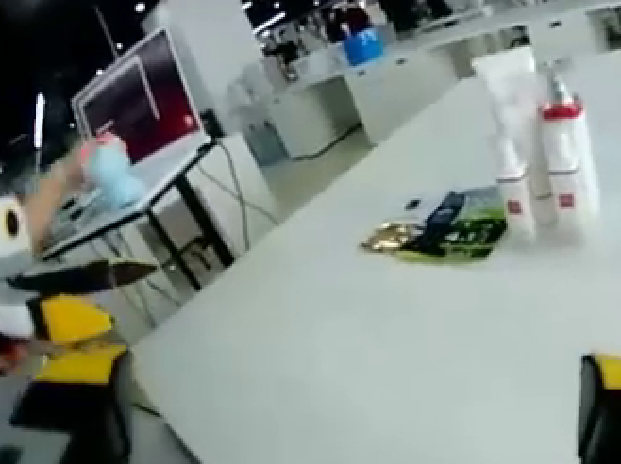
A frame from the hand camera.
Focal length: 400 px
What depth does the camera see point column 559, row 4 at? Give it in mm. 2041 mm
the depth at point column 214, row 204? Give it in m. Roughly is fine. 2.14 m
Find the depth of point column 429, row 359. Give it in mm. 301 mm
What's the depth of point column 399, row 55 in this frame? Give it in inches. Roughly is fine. 107 in
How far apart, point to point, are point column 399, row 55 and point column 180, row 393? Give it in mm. 2871 mm
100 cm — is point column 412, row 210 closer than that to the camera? yep
